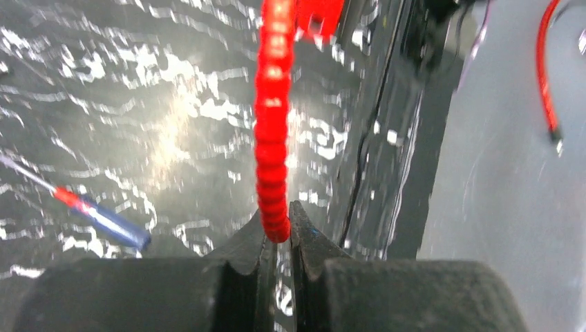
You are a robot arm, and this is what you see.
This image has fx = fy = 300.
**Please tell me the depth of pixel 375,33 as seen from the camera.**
It's roughly 44.4 centimeters from the lens.

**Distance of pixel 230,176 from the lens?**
Pixel 230,176 sits about 36.5 centimeters away.

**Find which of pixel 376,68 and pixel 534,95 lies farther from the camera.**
It's pixel 534,95.

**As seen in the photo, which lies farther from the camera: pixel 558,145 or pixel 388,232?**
The farther one is pixel 558,145.

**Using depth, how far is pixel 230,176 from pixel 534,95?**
It's about 55.5 centimeters.

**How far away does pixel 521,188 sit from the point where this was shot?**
That's 50.2 centimeters.

